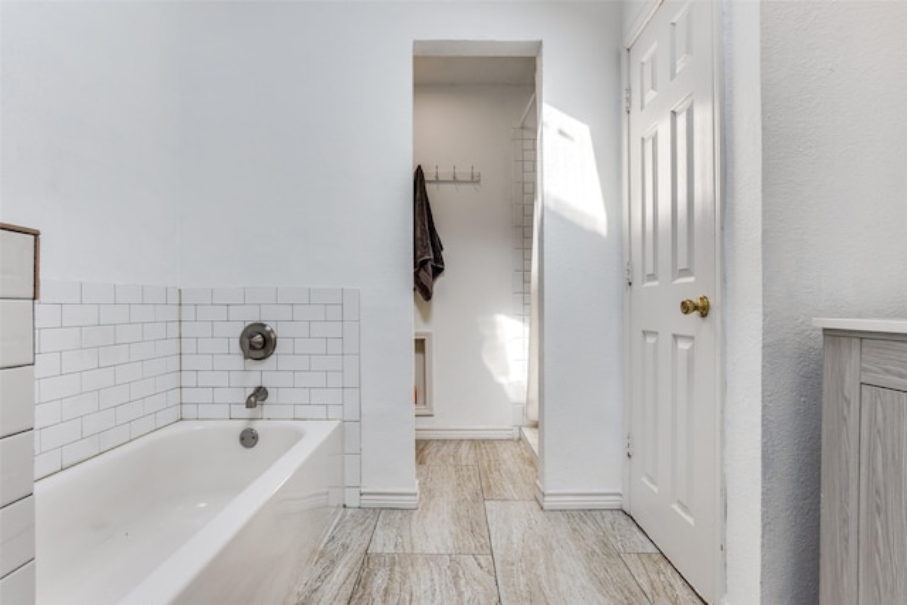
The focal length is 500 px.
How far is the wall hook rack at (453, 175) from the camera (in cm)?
333.6
